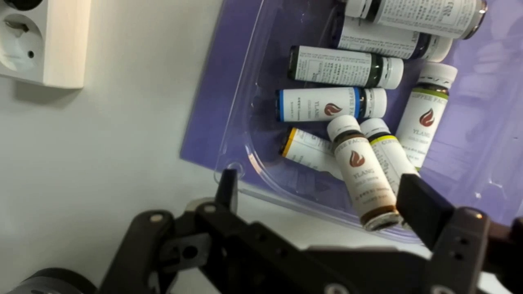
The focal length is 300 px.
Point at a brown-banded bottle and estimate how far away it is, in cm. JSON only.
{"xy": [363, 176], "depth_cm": 18.0}
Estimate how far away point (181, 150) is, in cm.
25.4
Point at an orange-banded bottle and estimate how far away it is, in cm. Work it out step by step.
Location: (306, 149)
Edges: (311, 168), (322, 138)
Size in pixels = sqrt((322 - 311)**2 + (168 - 138)**2) = 32 px
Physical size ~ 2.4 cm
Depth = focal length * physical size / size in pixels = 300 * 2.4 / 32 = 22.5 cm
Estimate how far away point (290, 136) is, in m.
0.220
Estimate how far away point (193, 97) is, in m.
0.246
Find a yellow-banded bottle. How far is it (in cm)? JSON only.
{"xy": [390, 157], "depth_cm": 19.5}
